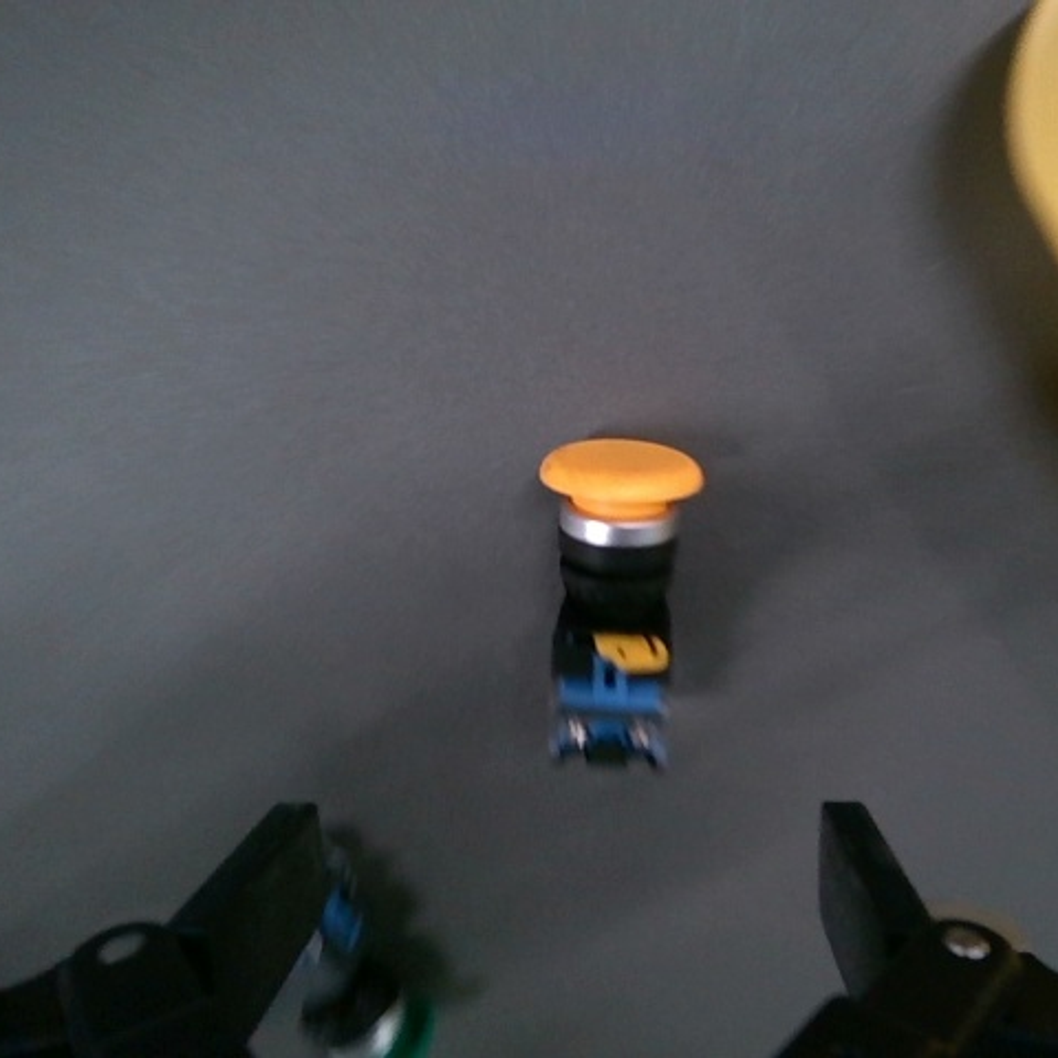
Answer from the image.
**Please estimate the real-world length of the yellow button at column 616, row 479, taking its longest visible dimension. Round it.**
approximately 4 cm

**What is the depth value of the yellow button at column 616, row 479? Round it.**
approximately 19 cm

